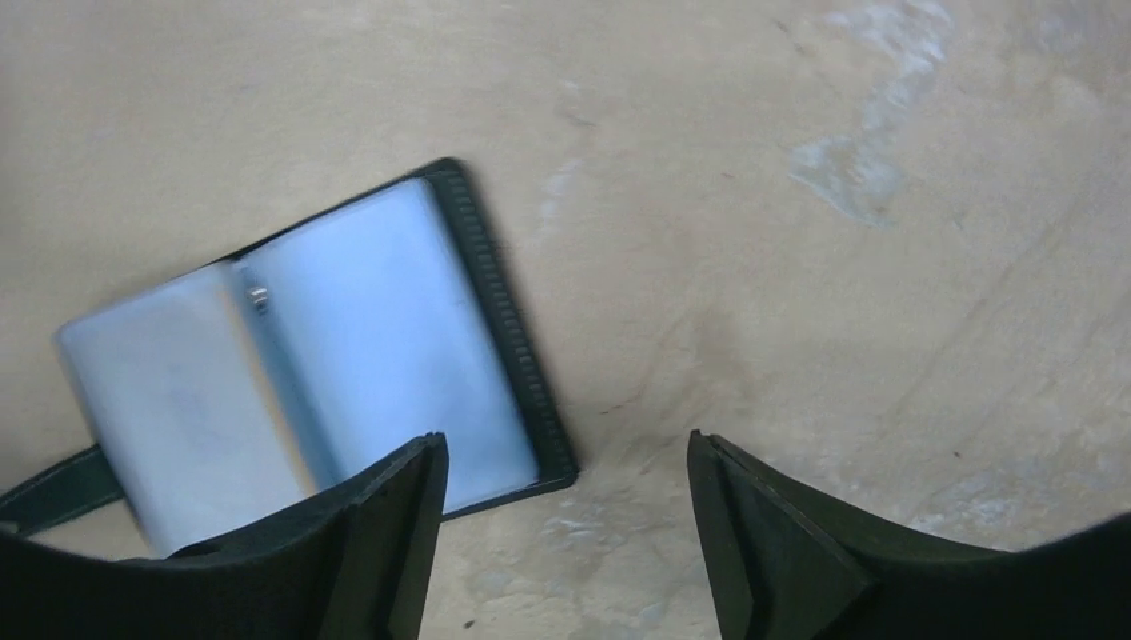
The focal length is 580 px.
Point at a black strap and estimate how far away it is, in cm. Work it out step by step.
Location: (76, 487)
Endpoints: (46, 470), (67, 520)
Size in pixels = √((67 - 46)² + (520 - 470)²) = 54 px
Physical size ≈ 2.0 cm
Distance from the camera = focal length × physical size / size in pixels = 580 × 2.0 / 54 = 21.5 cm
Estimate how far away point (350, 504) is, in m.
0.094
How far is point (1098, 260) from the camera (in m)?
0.153
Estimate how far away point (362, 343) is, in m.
0.179
